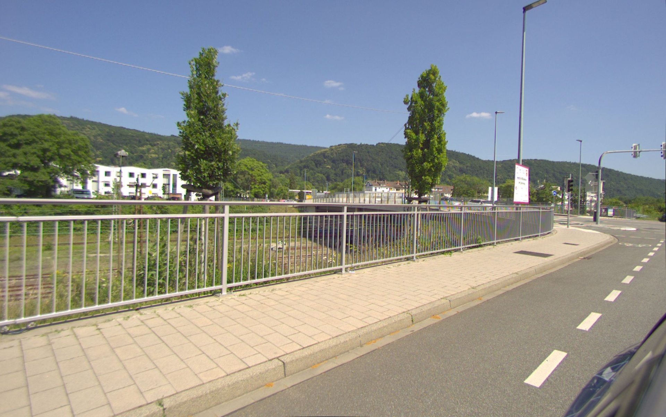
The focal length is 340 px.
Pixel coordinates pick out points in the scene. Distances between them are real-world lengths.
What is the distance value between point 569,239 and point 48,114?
8189cm

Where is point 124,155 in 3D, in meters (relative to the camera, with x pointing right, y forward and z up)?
(-11.70, 19.72, 2.68)

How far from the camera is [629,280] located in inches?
278

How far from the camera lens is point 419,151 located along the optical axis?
35.1 ft

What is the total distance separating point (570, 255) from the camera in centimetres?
985

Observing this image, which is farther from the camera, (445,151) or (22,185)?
(22,185)

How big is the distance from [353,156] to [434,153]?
5260 centimetres

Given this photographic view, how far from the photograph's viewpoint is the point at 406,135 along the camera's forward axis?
11155 millimetres

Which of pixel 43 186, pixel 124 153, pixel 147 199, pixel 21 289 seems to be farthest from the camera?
pixel 43 186

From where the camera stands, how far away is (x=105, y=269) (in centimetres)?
545

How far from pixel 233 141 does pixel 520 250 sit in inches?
348

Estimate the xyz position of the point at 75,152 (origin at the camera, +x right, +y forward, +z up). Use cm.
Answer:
(-4888, 6640, 975)

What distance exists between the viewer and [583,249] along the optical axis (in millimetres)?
11235

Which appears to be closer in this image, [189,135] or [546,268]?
[189,135]

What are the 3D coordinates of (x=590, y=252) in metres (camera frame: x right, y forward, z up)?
(8.75, 11.51, -1.53)

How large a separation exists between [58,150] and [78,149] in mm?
3048

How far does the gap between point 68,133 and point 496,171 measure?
2920 inches

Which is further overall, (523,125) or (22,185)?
(22,185)

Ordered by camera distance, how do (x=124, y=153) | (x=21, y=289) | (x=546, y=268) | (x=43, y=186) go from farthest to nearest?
(x=43, y=186)
(x=21, y=289)
(x=124, y=153)
(x=546, y=268)

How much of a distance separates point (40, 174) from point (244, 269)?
4627 centimetres

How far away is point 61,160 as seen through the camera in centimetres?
6670

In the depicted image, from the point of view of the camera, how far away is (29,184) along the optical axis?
196ft

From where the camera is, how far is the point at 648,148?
85.2ft
